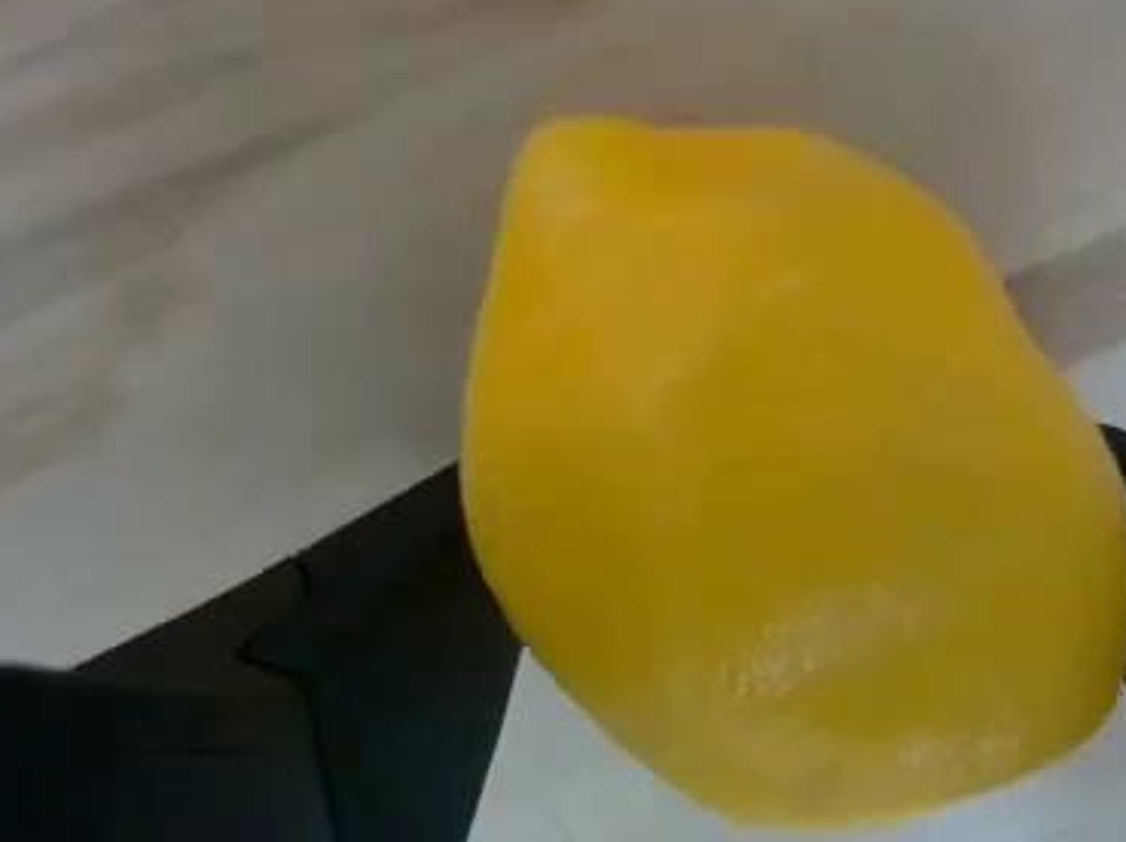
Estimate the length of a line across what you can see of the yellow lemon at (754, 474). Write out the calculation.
Actual size ≈ 5.4 cm
Edges: (466, 458), (1124, 495)
Size in the image = √((1124 − 466)² + (495 − 458)²) = 659 px
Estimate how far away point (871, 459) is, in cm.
7.4
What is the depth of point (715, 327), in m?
0.074
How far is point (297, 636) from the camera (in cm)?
6.3
